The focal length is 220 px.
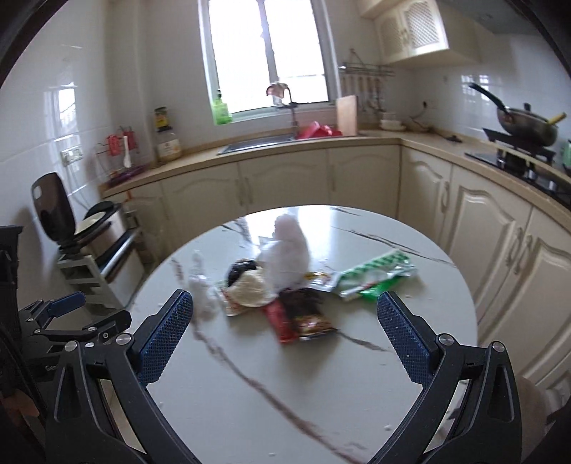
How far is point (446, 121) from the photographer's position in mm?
1021

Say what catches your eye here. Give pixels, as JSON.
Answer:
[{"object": "pan", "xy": [524, 128]}]

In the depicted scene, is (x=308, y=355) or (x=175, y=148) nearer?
(x=308, y=355)

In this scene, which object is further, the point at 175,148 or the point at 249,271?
the point at 175,148

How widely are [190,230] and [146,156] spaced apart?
65.6 centimetres

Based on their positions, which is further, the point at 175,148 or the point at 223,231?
the point at 175,148

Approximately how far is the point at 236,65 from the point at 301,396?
170.8 centimetres

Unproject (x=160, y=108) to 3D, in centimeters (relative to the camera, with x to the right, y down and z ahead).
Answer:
(-82.0, -81.8, 114.6)

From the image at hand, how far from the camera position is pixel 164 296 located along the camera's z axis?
329 millimetres

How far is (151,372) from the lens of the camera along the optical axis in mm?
61

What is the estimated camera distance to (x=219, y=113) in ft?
4.297

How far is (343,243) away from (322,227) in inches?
2.95

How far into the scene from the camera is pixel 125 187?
37.49 inches

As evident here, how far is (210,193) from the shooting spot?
1.028 meters

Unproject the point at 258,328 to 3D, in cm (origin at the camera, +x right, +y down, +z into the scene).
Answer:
(-3.0, 12.5, 26.1)

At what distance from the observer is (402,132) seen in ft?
3.692

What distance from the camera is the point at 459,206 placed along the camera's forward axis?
0.656 m

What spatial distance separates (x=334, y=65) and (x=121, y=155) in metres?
1.501
